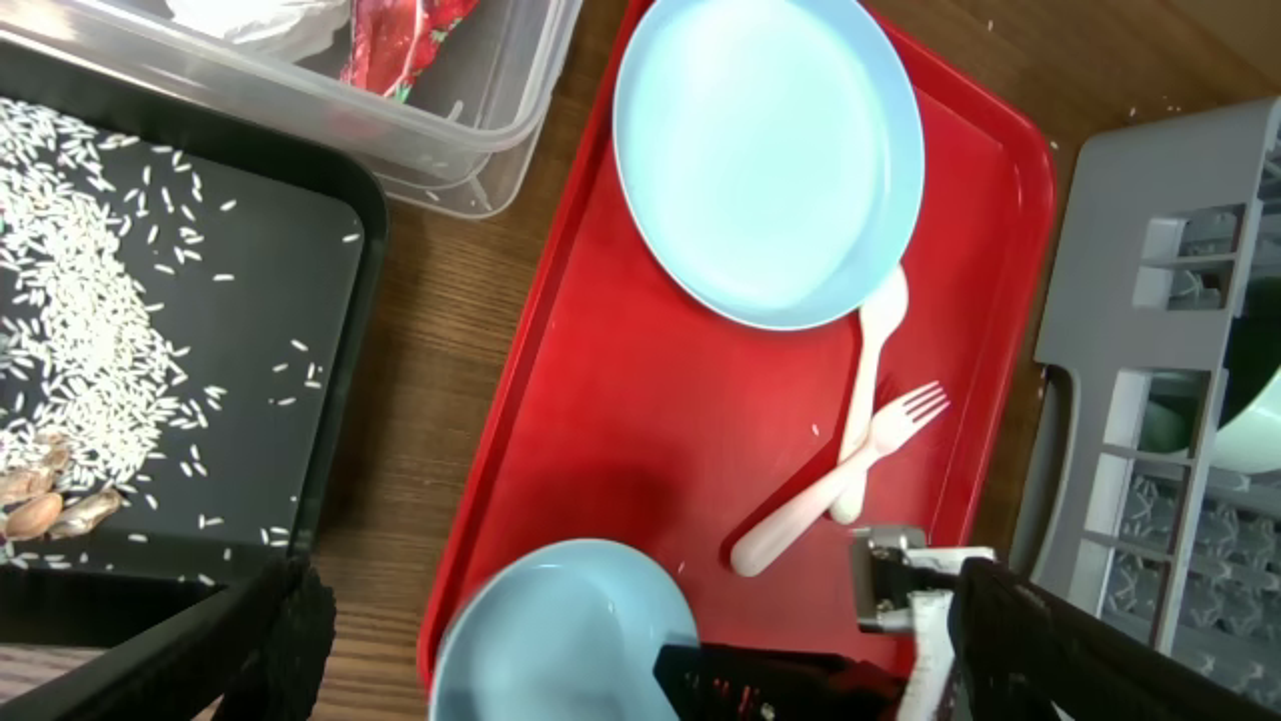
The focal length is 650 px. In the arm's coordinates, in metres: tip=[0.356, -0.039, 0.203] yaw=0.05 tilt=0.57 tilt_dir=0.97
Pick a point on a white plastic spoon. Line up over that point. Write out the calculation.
White plastic spoon: pixel (883, 311)
Spot straight below the gripper: (468, 430)
Error right in the picture ≈ 0.227 m
Error up in the picture ≈ 0.060 m
Picture right, in the arm's axes = (cos(yaw), sin(yaw)) = (cos(0.05), sin(0.05)) = (0.999, 0.050)
Picture up, in the arm's axes = (-sin(yaw), cos(yaw)) = (-0.050, 0.999)
Move = error right × picture right + error up × picture up = 0.227 × (0.999, 0.050) + 0.060 × (-0.050, 0.999) = (0.224, 0.071) m
New position = tip + move = (0.356, -0.039) + (0.224, 0.071) = (0.580, 0.032) m
Distance to move = √(0.224² + 0.071²) = 0.235 m
Lined up already (within 0.02 m)? 0.235 ≥ 0.02, so no
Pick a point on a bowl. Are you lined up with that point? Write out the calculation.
Bowl: pixel (771, 141)
Spot straight below the gripper: (468, 430)
Error right in the picture ≈ 0.155 m
Error up in the picture ≈ 0.148 m
Picture right, in the arm's axes = (cos(yaw), sin(yaw)) = (cos(0.05), sin(0.05)) = (0.999, 0.050)
Picture up, in the arm's axes = (-sin(yaw), cos(yaw)) = (-0.050, 0.999)
Move = error right × picture right + error up × picture up = 0.155 × (0.999, 0.050) + 0.148 × (-0.050, 0.999) = (0.147, 0.156) m
New position = tip + move = (0.356, -0.039) + (0.147, 0.156) = (0.503, 0.117) m
Distance to move = √(0.147² + 0.156²) = 0.214 m
Lined up (within 0.02 m)? 0.214 ≥ 0.02, so no
